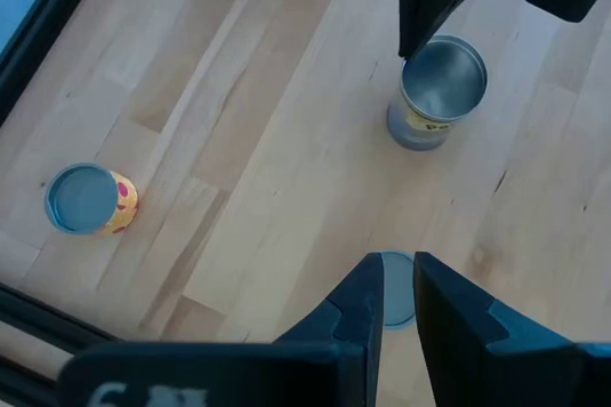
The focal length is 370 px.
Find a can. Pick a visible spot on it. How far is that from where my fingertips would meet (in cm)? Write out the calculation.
Where the fingertips would meet: at (394, 269), depth ≈ 11.0 cm
Can: at (91, 199), depth ≈ 32.9 cm
Ahead = object depth - fingertip depth = 32.9 - 11.0 = 21.9 cm
Right of the fingertips ≈ -25.2 cm
Down from the fingertips ≈ -2.4 cm
Distance = √(ahead² + right² + down²) = √(21.9² + (-25.2)² + (-2.4)²) = 33.5 cm
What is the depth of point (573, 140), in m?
0.38
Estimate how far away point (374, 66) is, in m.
0.39
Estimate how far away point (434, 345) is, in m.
0.08
